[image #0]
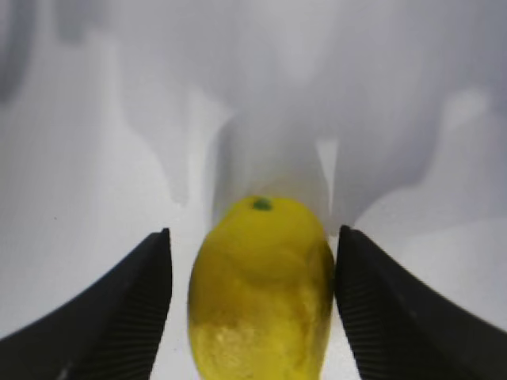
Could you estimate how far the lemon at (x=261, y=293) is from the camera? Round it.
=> about 0.10 meters
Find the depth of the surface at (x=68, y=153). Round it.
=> about 0.15 meters
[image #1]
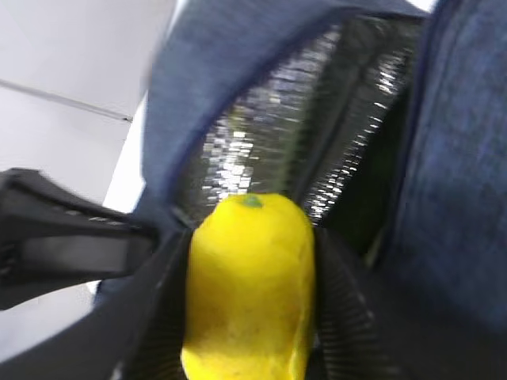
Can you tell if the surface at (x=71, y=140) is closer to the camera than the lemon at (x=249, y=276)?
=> no
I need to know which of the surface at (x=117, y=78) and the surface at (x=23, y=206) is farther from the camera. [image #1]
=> the surface at (x=117, y=78)
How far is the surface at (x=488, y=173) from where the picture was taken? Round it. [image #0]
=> about 0.12 meters
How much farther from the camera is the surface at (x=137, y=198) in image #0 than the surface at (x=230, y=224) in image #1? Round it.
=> 0.05 meters
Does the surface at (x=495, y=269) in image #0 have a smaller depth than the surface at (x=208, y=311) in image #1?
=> no
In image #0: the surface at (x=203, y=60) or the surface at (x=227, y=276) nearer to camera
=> the surface at (x=227, y=276)
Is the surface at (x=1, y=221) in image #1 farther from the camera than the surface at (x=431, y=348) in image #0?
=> yes
